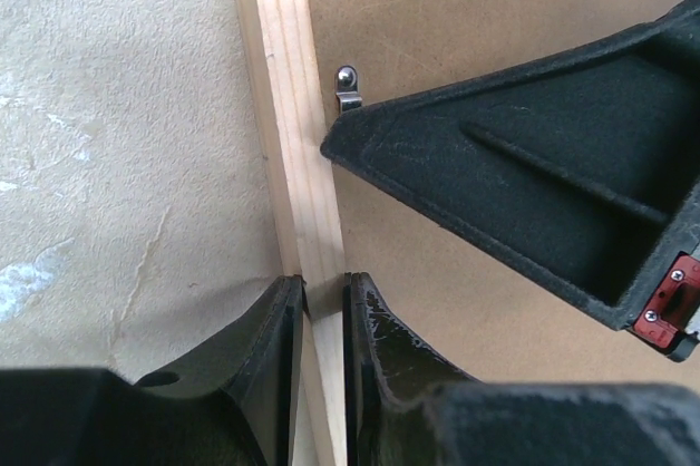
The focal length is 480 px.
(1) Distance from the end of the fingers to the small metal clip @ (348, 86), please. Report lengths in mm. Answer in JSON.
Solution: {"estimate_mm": 63}
